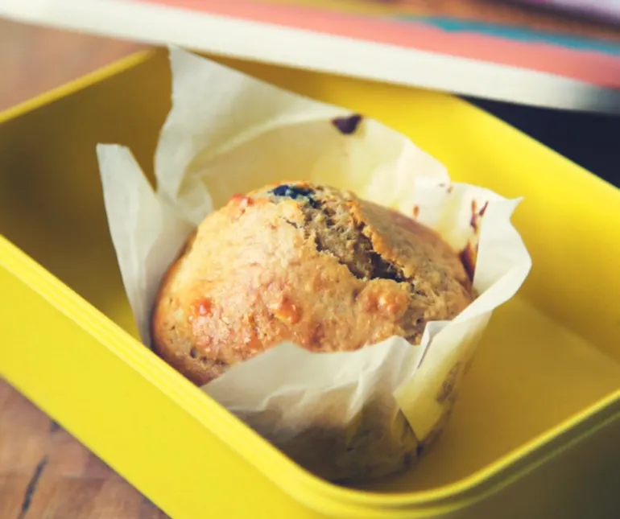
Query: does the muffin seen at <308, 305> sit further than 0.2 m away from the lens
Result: Yes
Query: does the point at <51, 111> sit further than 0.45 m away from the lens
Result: No
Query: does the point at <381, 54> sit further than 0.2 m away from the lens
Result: Yes
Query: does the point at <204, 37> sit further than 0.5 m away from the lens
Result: No
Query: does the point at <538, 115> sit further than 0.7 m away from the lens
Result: No
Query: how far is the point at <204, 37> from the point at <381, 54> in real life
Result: 4.8 cm
